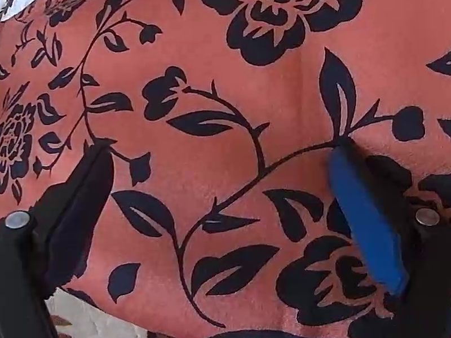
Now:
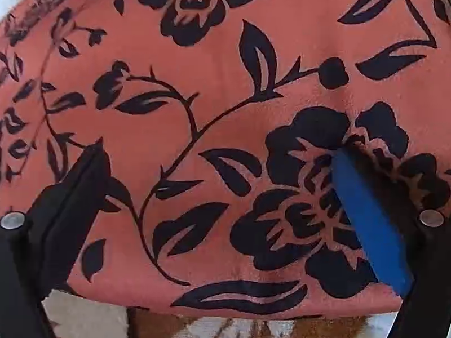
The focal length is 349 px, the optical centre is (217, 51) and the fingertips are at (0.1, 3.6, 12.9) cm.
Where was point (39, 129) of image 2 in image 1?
[75, 127]
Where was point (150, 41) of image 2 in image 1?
[214, 51]
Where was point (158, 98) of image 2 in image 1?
[219, 121]
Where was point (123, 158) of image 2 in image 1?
[171, 180]
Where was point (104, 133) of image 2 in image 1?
[152, 148]
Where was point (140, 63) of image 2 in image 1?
[200, 75]
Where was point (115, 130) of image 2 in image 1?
[166, 148]
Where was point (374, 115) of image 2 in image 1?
out of view
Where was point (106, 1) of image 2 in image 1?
out of view
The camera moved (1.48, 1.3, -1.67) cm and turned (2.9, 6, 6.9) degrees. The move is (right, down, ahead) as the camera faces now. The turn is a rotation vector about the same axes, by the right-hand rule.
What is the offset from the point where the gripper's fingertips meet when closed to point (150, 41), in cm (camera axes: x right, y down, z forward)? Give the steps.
Match in image 1: (214, 51)
Lens distortion: small
Without the rotation = (214, 51) rotated by (-2.9, -6, -6.9) degrees = (178, 71)
Parallax in y = 71 - 41 = 30 px
Pixels from centre = 71 - 51 = 20 px
Depth = (focal length * move down - pixels from centre * move ahead) / parallax = (349 * 1.3 - 20 * (-1.67)) / 30 = (453.7 - (-33.4)) / 30 = 487.1 / 30 = 16.2 cm
Right of the camera = (x - centre x) * depth / focal length = (150 - 217) * 16.2 / 349 = -3.1 cm
Down from the camera = (y - centre y) * depth / focal length = (41 - 51) * 16.2 / 349 = -0.5 cm
From the fingertips = (right, down, depth) - fingertips = (-3.1, -0.5, 16.2) - (0.1, 3.6, 12.9) = (-3.2, -4.1, 3.3) cm
Would the fingertips close on that exact spot? no
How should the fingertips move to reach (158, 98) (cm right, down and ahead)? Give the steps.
Match in image 1: (219, 121)
Lens distortion: small
Without the rotation = (219, 121) rotated by (-2.9, -6, -6.9) degrees = (192, 141)
Parallax in y = 141 - 98 = 43 px
Pixels from centre = 141 - 51 = 90 px
Depth = (focal length * move down - pixels from centre * move ahead) / parallax = (349 * 1.3 - 90 * (-1.67)) / 43 = (453.7 - (-150.3)) / 43 = 604 / 43 = 14.0 cm
Right of the camera = (x - centre x) * depth / focal length = (158 - 217) * 14.0 / 349 = -2.4 cm
Down from the camera = (y - centre y) * depth / focal length = (98 - 51) * 14.0 / 349 = 1.9 cm
From the fingertips = (right, down, depth) - fingertips = (-2.4, 1.9, 14.0) - (0.1, 3.6, 12.9) = (-2.5, -1.7, 1.1) cm
Would the fingertips close on that exact spot? maybe
